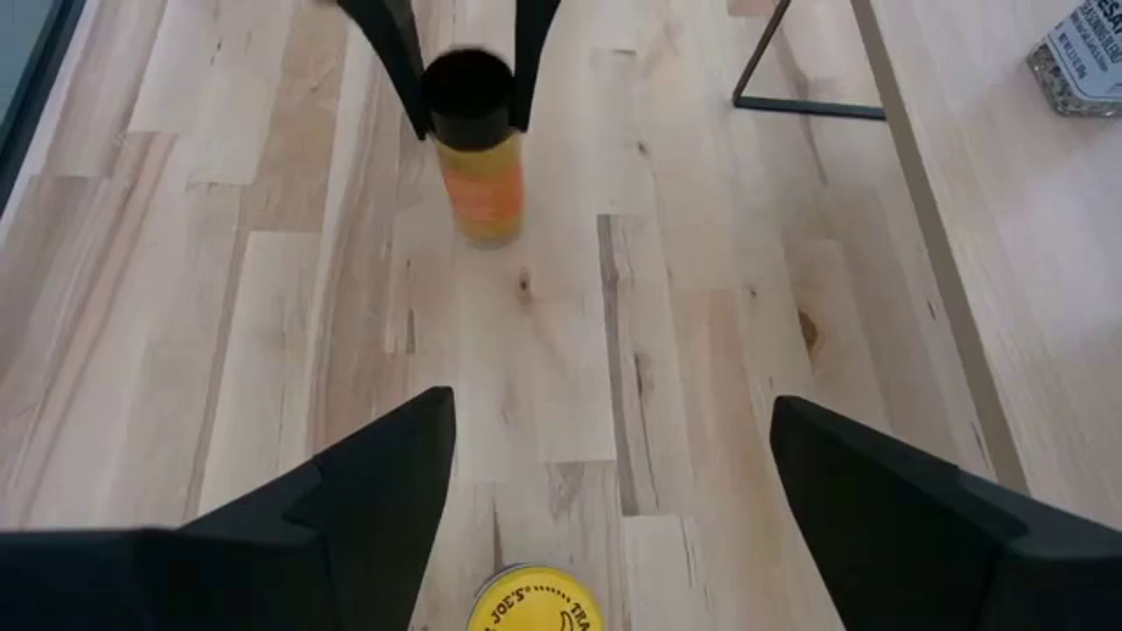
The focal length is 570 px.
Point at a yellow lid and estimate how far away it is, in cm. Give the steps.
Location: (535, 598)
Opposite edges: (479, 598), (593, 598)
Apparent size = 593 - 479 = 114 px
Actual size ≈ 4.0 cm
Distance = focal length × actual size / apparent size = 570 × 4.0 / 114 = 20.0 cm
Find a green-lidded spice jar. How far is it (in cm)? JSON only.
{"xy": [1077, 55], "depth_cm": 25.8}
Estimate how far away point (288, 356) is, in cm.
32.8
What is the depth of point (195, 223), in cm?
35.4
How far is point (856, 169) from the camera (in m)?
0.44
